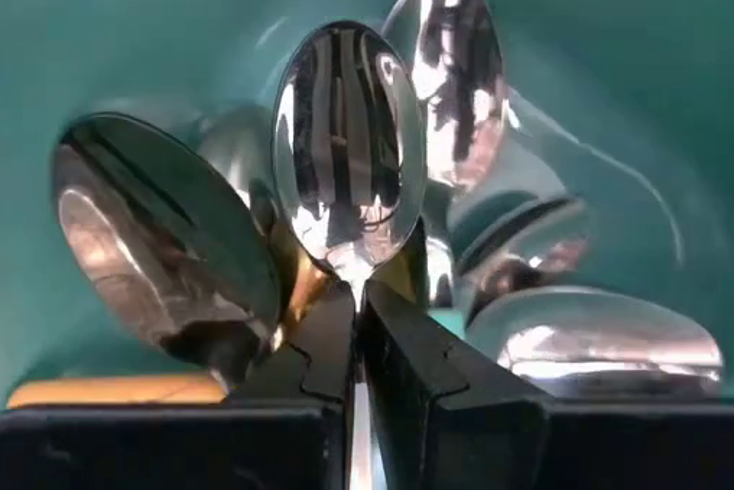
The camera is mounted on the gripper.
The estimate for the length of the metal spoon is 56 mm.
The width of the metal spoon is 34 mm.
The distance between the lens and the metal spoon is 102 mm.
